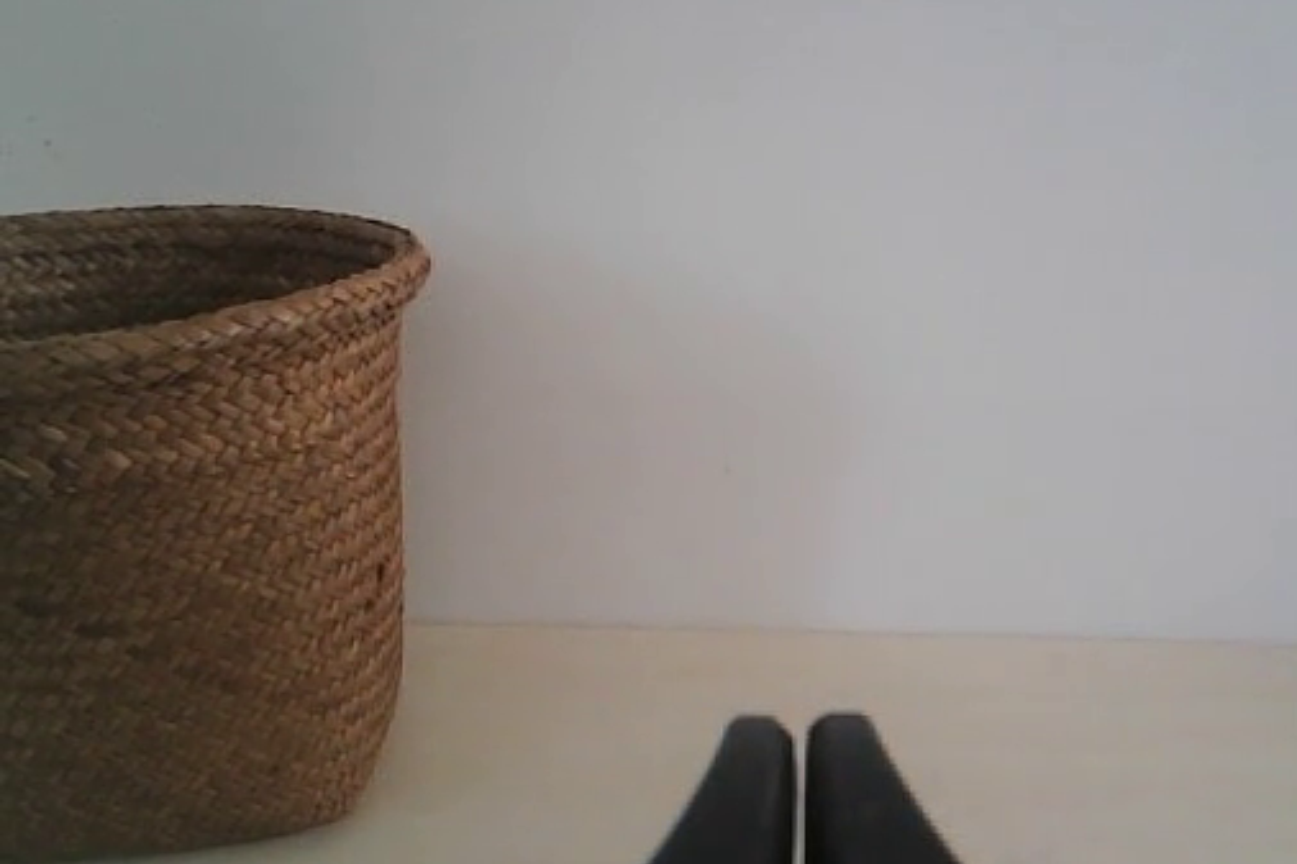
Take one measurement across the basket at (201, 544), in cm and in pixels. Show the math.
Physical span ≈ 30.6 cm
Opposite edges: (214, 208), (214, 844)
Apparent span = 844 − 208 = 636 px
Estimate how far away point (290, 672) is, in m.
0.524
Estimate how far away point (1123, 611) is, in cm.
74.4
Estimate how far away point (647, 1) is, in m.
0.606
